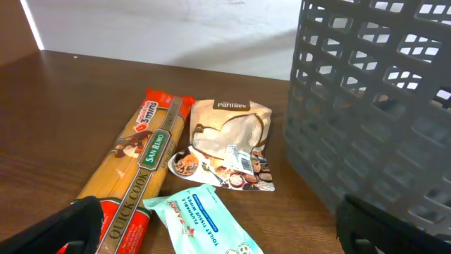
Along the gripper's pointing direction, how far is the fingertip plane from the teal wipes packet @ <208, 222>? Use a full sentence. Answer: The remaining forward travel before the fingers are even with the teal wipes packet @ <208, 222> is 9.4 centimetres.
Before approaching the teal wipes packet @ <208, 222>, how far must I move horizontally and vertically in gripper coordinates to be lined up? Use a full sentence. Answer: Aligning the claw with the teal wipes packet @ <208, 222> in the gripper's own frame takes 1.6 centimetres to the left and 11.5 centimetres down.
